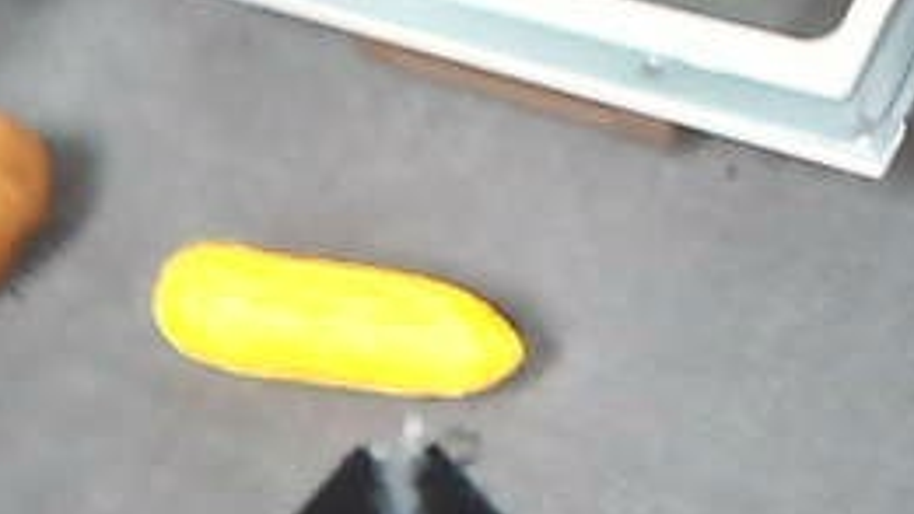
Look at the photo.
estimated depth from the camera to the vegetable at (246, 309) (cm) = 53.6
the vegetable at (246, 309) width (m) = 0.040
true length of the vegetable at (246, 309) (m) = 0.132
